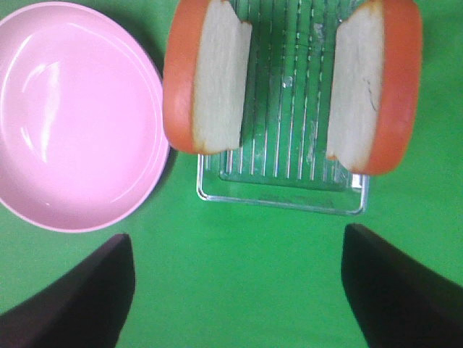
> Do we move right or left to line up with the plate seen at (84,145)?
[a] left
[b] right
[a]
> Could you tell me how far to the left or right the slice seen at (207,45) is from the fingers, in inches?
left by 0.4 inches
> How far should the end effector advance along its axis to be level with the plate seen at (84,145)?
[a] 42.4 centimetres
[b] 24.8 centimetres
[b]
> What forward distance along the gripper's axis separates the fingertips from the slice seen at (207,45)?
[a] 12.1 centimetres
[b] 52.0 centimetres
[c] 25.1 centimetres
[a]
